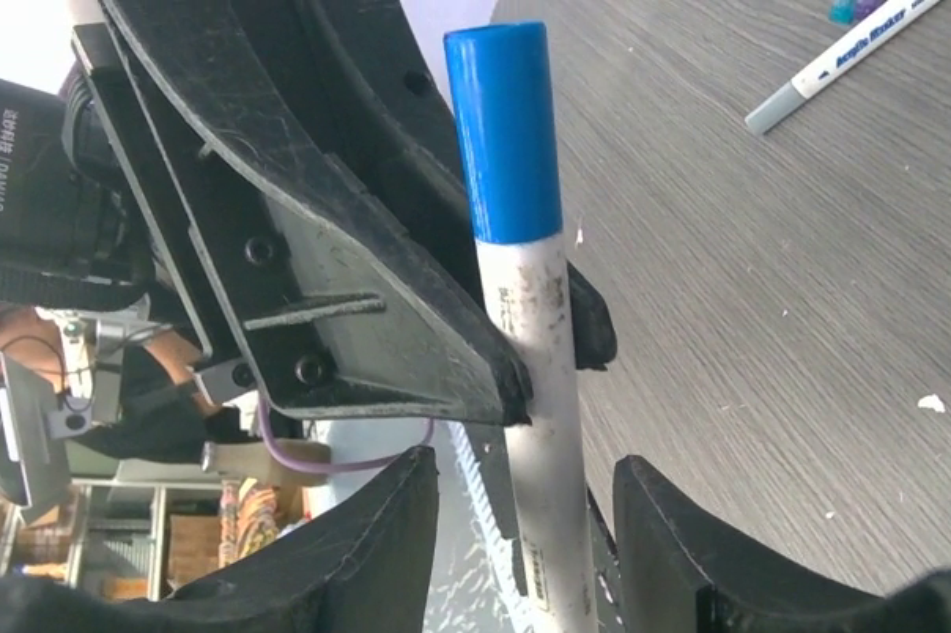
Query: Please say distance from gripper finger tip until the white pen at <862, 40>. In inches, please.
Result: 10.3
